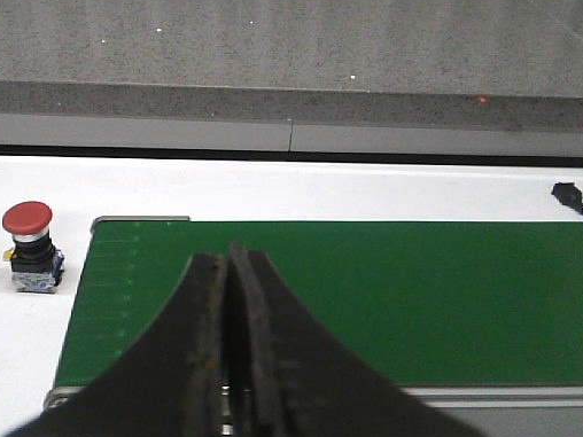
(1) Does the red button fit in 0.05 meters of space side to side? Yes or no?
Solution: yes
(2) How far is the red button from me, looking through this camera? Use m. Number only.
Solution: 0.453
